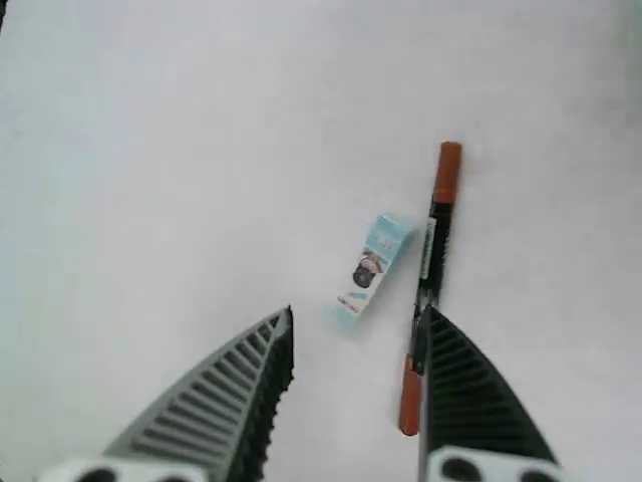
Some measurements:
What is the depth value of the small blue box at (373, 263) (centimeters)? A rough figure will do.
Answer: about 24 centimeters
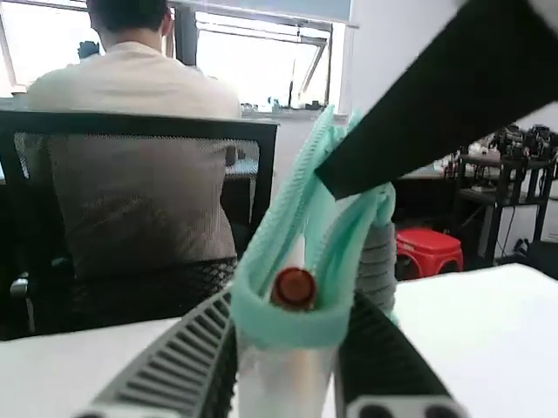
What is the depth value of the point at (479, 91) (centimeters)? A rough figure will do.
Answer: about 7 centimeters
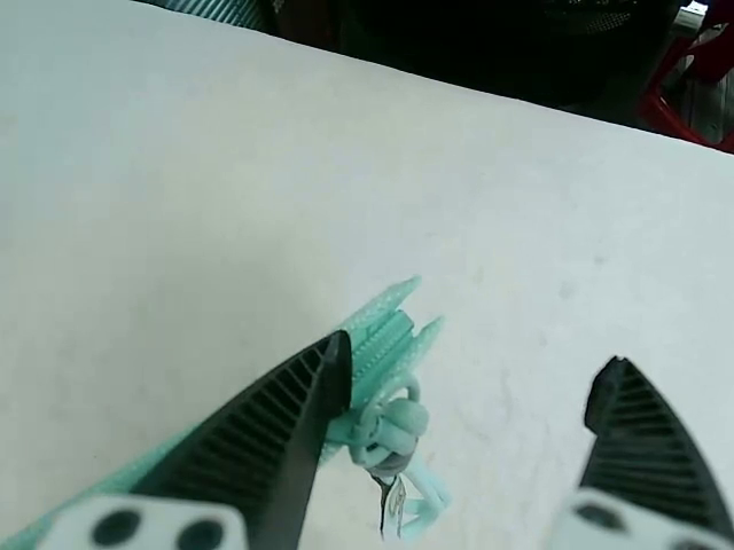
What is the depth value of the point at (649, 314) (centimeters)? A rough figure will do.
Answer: about 32 centimeters
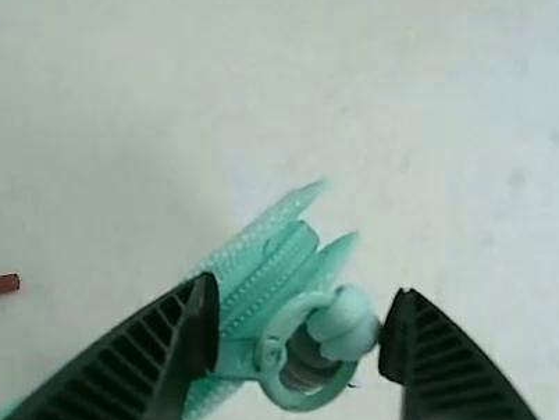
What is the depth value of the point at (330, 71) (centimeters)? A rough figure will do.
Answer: about 32 centimeters
